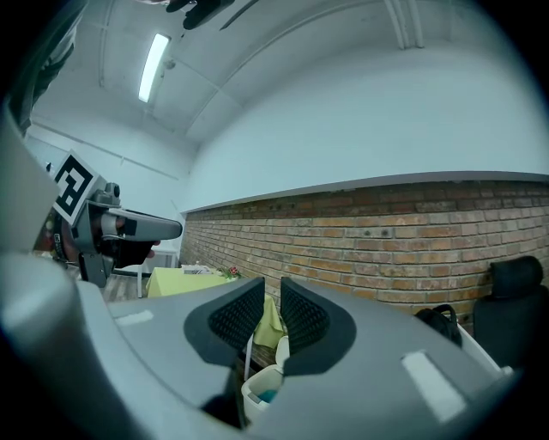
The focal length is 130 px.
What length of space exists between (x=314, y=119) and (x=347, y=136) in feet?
1.00

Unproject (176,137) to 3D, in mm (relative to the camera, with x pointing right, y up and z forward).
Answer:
(-2214, 1730, 2211)

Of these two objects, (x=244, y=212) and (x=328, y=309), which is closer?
(x=328, y=309)

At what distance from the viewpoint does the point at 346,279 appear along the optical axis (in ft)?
1.84

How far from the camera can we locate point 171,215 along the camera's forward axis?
2.23 metres

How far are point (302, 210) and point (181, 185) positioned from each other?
9.084 ft

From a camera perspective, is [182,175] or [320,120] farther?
[182,175]

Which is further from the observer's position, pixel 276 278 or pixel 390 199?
pixel 276 278

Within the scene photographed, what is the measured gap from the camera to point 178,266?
2104 mm

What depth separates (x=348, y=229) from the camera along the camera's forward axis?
61.8cm

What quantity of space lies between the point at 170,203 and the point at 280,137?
257.3 cm

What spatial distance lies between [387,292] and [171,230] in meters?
0.78

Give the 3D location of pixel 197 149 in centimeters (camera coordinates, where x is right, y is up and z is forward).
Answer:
(-185.3, 158.0, 261.3)

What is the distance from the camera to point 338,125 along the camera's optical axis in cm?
62.4

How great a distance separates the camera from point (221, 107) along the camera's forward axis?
169.3cm

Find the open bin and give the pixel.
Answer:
(259, 391)

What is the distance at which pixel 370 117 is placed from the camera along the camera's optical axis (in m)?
0.51

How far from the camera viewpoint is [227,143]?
152.3 centimetres
